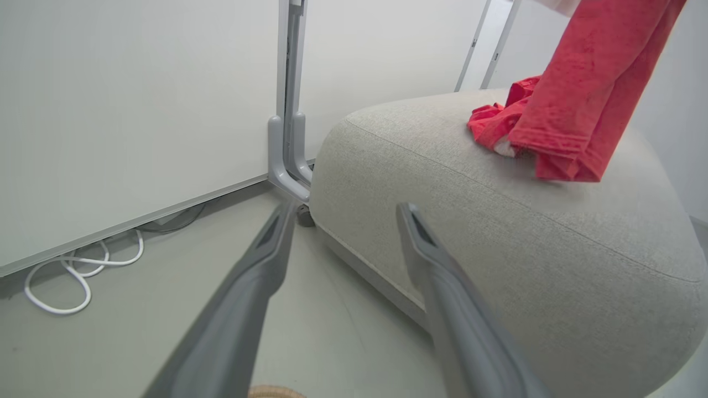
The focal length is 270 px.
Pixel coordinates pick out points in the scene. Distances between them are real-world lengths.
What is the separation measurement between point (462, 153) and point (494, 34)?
1215 millimetres

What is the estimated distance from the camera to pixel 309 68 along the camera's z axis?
68.3 centimetres

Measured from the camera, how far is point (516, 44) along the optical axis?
3.884 ft

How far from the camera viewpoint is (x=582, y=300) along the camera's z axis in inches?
10.54

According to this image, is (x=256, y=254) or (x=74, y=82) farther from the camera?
(x=74, y=82)

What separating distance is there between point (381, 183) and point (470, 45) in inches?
49.20

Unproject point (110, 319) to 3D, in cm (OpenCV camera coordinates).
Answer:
(-41.2, 21.8, 43.4)

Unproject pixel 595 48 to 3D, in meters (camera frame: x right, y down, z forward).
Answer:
(0.238, -0.141, 0.251)

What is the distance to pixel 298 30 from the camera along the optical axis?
0.605 m

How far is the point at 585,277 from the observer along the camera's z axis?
26.6 centimetres

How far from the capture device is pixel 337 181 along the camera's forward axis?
1.542 feet

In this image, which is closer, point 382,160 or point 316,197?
point 382,160

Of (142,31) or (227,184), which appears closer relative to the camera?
(142,31)

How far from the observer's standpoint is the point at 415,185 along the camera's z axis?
1.224 ft

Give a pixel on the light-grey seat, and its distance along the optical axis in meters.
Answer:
(498,232), 0.313 meters

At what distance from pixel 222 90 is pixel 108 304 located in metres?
0.448

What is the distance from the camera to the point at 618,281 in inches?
9.96

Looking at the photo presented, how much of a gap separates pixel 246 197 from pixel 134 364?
45.0 cm
